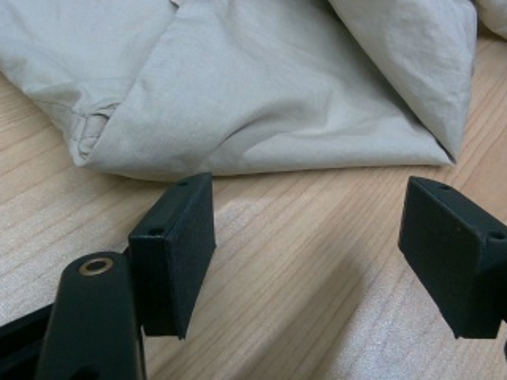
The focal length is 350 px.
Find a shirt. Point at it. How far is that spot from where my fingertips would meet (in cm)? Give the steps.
Where the fingertips would meet: pixel (306, 213), depth ~ 11.4 cm
Shirt: pixel (259, 87), depth ~ 11.5 cm
Ahead = object depth - fingertip depth = 11.5 - 11.4 = 0.1 cm
Right of the fingertips ~ -1.6 cm
Down from the fingertips ~ -4.2 cm
Straight-line distance = sqrt(ahead**2 + right**2 + down**2) = sqrt(0.1**2 + (-1.6)**2 + (-4.2)**2) = 4.5 cm
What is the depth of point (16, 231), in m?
0.096
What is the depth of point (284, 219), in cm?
11.9
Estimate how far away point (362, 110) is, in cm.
15.0
